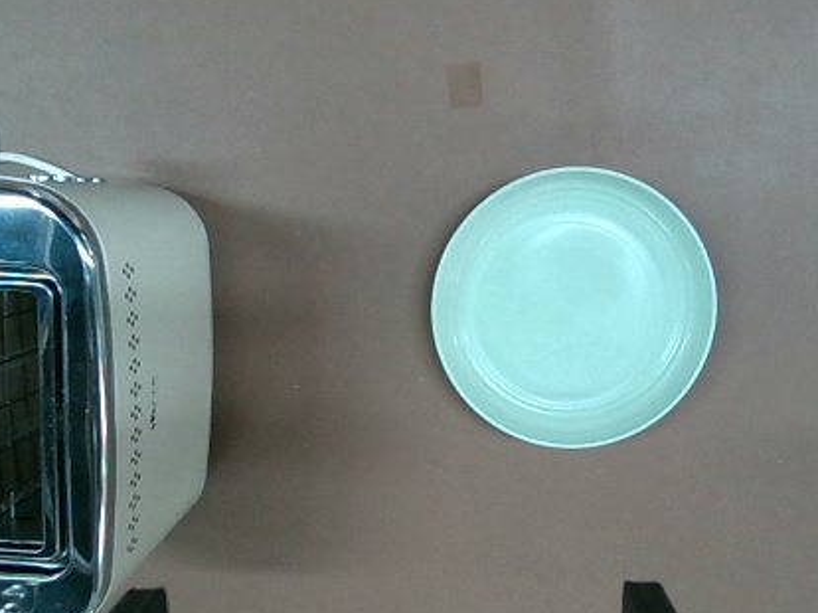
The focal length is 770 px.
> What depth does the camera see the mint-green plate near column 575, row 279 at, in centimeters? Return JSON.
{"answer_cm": 55.0}
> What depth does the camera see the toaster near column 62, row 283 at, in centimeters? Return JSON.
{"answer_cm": 37.9}
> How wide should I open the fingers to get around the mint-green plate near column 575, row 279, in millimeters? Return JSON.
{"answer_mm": 200}
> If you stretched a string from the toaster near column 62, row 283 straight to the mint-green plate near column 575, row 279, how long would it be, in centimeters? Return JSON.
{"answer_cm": 33.1}
